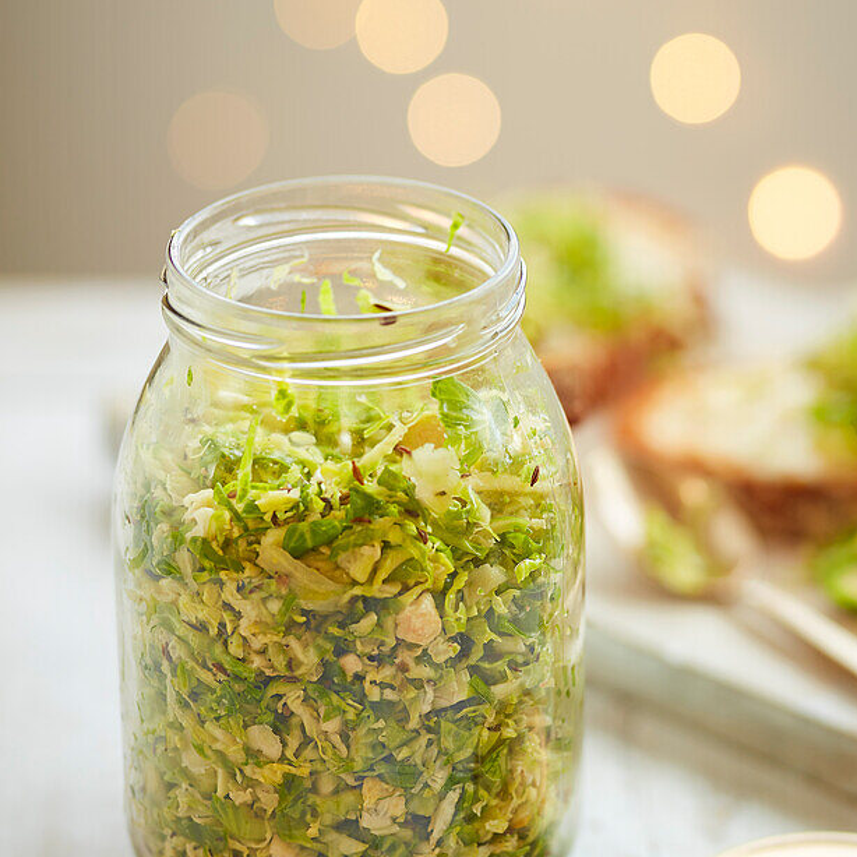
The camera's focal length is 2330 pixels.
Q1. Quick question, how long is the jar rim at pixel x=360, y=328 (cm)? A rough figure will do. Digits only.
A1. 7

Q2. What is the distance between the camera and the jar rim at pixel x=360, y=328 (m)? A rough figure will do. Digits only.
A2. 0.46

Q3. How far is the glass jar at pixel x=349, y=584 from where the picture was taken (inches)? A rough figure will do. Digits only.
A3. 18

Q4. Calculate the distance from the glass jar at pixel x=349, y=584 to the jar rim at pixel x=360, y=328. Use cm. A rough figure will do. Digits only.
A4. 5

